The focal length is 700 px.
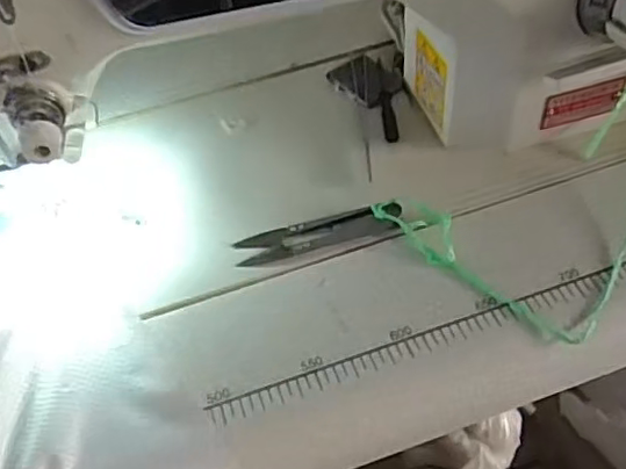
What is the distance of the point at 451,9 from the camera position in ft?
1.199

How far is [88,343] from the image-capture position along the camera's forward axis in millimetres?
368

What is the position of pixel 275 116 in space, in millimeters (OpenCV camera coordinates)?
(-25, -80, 475)

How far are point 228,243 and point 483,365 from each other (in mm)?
160

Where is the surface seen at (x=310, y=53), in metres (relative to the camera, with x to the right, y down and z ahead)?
(-0.002, -0.133, 0.514)

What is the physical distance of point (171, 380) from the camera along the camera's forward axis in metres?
0.353

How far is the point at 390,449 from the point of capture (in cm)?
35.3

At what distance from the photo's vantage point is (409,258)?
1.285 feet

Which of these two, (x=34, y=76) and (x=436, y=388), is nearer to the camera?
(x=34, y=76)

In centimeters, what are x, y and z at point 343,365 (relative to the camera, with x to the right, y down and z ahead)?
(1.5, 6.6, 35.4)

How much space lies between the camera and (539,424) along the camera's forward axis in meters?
0.876

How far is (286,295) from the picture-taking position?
38.4 centimetres

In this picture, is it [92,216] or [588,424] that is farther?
[588,424]

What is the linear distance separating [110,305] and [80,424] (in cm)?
6.9

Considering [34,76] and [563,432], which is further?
[563,432]

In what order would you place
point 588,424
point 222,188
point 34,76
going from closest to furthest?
point 34,76
point 222,188
point 588,424

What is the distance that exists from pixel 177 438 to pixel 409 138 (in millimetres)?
235

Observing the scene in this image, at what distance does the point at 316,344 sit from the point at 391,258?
2.67 inches

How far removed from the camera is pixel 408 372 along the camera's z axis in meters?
0.352

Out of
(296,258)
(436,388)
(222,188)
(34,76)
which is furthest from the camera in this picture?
(222,188)

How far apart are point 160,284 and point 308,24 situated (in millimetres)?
232

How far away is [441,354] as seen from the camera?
0.355m

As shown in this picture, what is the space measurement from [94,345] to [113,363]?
0.054 ft
